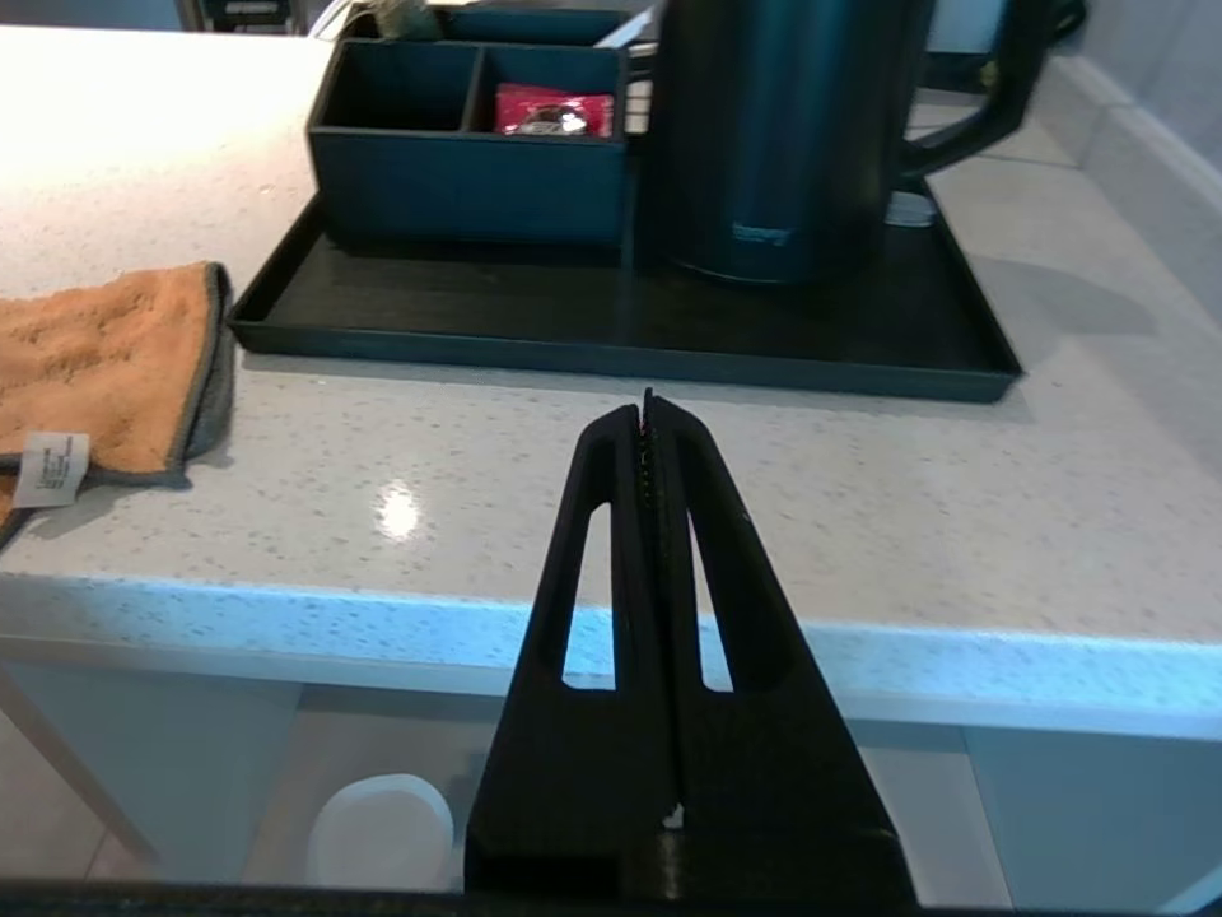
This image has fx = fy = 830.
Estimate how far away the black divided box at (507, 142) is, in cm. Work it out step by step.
Actual size ≈ 16.0 cm
Endpoints: (309, 137), (625, 146)
Size in the image = √((625 − 309)² + (146 − 137)²) = 316 px
Depth = focal length × actual size / size in the image = 830 × 16.0 / 316 = 42.0 cm
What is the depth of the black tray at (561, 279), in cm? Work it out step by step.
Actual size ≈ 35.3 cm
Endpoints: (269, 259), (989, 310)
Size in the image = √((989 − 269)² + (310 − 259)²) = 722 px
Depth = focal length × actual size / size in the image = 830 × 35.3 / 722 = 40.6 cm
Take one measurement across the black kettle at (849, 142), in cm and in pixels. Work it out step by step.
Actual size ≈ 17.5 cm
Endpoints: (646, 142), (994, 142)
Size in the image = 994 − 646 = 348 px
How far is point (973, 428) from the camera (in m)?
0.352
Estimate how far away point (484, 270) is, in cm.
43.3
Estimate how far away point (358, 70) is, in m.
0.462
